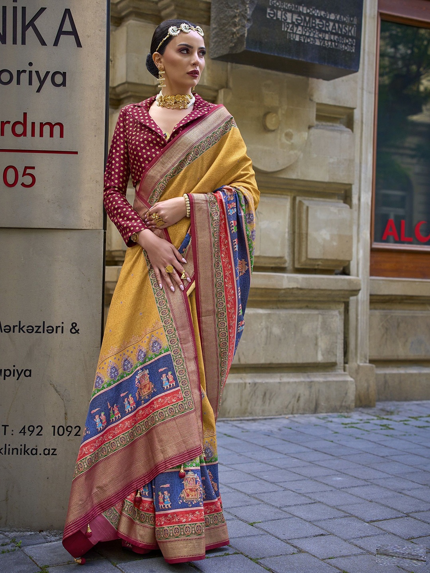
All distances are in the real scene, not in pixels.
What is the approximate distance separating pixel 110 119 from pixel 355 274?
2.69 metres

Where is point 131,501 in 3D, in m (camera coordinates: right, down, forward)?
(-0.33, 0.85, 2.81)

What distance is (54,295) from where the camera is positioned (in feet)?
10.5

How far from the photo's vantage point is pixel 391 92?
7418 millimetres

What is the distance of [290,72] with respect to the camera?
6.18 meters

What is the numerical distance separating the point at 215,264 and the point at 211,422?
646mm

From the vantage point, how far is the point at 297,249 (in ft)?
20.9

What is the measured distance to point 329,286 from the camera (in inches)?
249

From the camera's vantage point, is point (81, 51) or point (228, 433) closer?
point (81, 51)

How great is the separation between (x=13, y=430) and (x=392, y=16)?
19.5ft

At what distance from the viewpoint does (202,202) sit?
9.48 ft

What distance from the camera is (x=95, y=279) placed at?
3227 mm

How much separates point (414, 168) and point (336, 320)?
2.17m

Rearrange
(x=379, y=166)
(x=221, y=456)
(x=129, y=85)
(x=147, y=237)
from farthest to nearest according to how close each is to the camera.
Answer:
1. (x=379, y=166)
2. (x=129, y=85)
3. (x=221, y=456)
4. (x=147, y=237)

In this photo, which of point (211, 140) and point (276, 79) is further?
point (276, 79)

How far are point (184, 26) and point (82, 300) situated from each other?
49.5 inches

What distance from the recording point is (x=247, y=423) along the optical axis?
5727 millimetres

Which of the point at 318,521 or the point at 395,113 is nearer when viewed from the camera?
the point at 318,521

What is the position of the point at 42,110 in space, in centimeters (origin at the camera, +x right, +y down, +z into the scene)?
(-77, -78, 317)

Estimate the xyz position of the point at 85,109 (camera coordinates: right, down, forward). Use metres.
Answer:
(-0.58, -0.80, 3.20)

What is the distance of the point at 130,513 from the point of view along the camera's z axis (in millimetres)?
2809

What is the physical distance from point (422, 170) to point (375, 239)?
40.3 inches

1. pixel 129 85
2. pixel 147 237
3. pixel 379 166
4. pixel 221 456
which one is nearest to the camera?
pixel 147 237
